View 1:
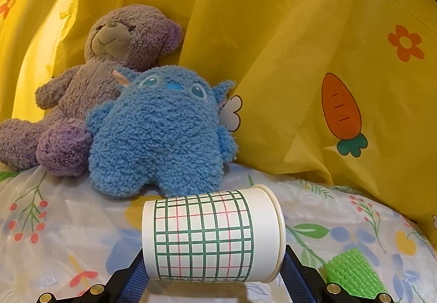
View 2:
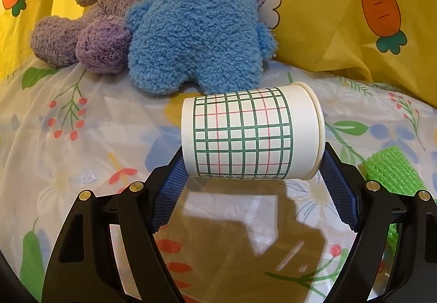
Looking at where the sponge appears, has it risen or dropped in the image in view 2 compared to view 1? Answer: risen
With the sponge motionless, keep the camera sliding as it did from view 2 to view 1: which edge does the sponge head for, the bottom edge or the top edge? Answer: the bottom edge
